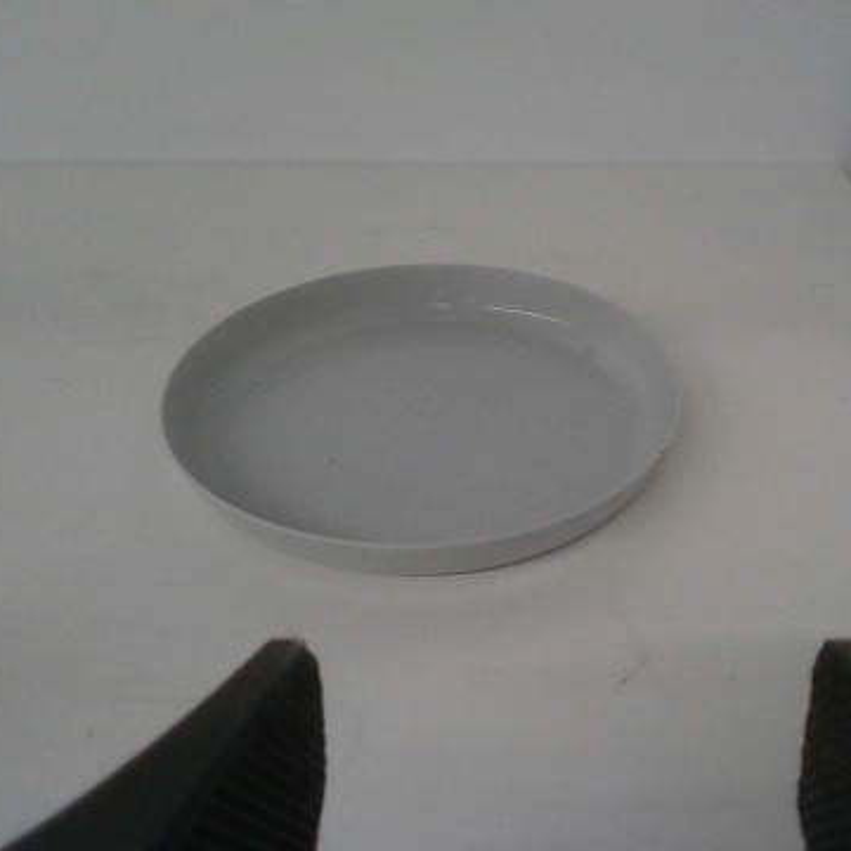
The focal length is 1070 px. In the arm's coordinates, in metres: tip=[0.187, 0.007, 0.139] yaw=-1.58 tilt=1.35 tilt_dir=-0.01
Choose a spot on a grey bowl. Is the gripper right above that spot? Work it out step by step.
Grey bowl: pixel (424, 412)
Spot straight below the gripper: below the picture
Gap right in the picture ≈ -0.040 m
Gap up in the picture ≈ 0.265 m
Picture right, in the arm's axes = (cos(yaw), sin(yaw)) = (cos(-1.58), sin(-1.58)) = (-0.009, -1.000)
Picture up, in the arm's axes = (-sin(yaw), cos(yaw)) = (1.000, -0.009)
Move = gap right × picture right + gap up × picture up = -0.040 × (-0.009, -1.000) + 0.265 × (1.000, -0.009) = (0.265, 0.038) m
Goal = tip + move = (0.187, 0.007) + (0.265, 0.038) = (0.452, 0.045) m
Distance to move = √(0.265² + 0.038²) = 0.268 m
Lined up (within 0.02 m)? 0.268 ≥ 0.02, so no
